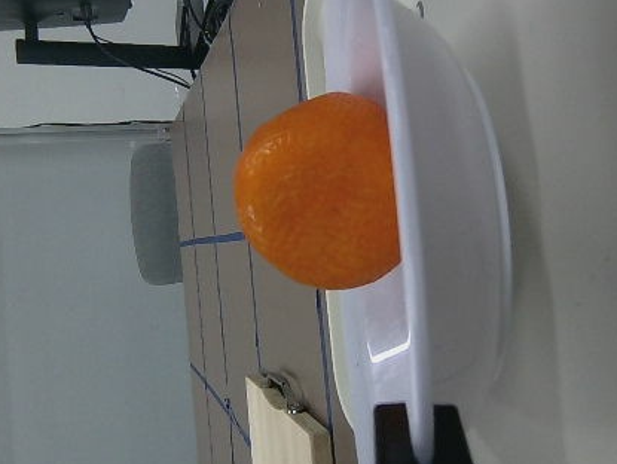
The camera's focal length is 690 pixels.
Q1. From the camera, how far is the spot at (252, 271)?
A1. 28.3 inches.

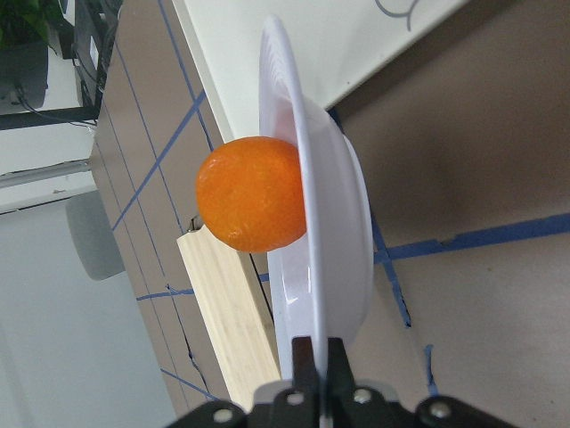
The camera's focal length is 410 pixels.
Q2. From the camera, how far is the spot at (86, 105)?
A2. 46.3 inches.

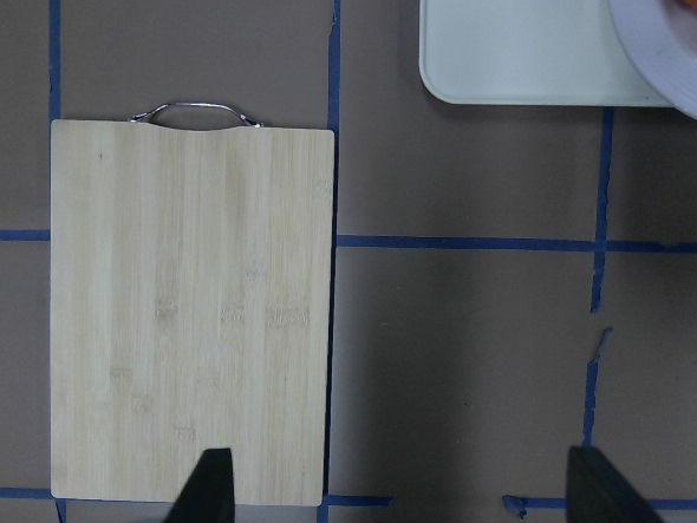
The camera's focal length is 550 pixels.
Q3. From the camera, how far is the spot at (509, 468)?
A3. 19.6 inches.

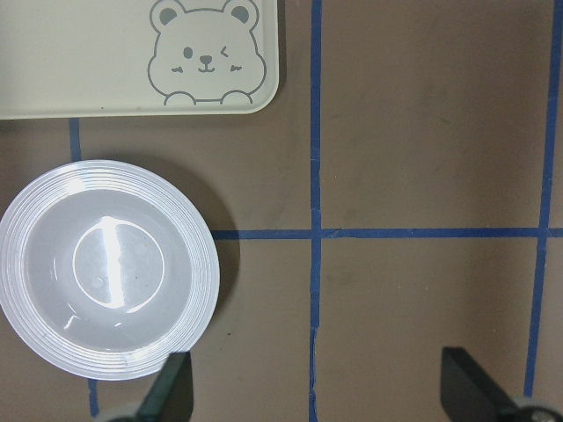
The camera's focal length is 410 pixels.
Q4. From the camera, how far is the spot at (453, 331)?
A4. 17.4 inches.

